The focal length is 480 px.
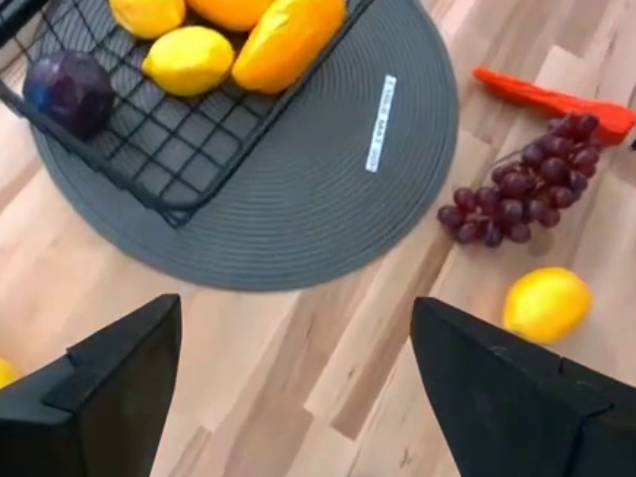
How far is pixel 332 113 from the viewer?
416 mm

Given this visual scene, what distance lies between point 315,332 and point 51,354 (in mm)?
190

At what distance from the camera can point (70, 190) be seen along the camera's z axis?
0.346m

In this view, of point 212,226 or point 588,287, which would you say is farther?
point 588,287

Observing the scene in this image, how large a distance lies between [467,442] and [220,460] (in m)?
0.277

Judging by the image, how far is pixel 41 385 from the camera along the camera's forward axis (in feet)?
0.197

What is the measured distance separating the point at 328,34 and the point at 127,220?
0.217m

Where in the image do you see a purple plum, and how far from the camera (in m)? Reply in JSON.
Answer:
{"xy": [67, 92], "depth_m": 0.311}

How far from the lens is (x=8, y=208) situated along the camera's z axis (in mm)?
332

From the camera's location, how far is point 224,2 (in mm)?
374

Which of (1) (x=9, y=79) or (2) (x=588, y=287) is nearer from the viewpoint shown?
(1) (x=9, y=79)

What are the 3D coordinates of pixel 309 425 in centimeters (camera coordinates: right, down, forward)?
(-0.7, 13.4, 34.2)

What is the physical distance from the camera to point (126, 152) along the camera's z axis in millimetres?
365

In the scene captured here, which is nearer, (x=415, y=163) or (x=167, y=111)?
(x=167, y=111)

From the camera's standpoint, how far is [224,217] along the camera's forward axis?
0.368 m

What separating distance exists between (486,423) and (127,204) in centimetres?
32.8

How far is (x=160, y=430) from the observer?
87 mm

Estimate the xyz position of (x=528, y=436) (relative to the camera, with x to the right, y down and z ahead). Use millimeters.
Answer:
(31, 29, 73)
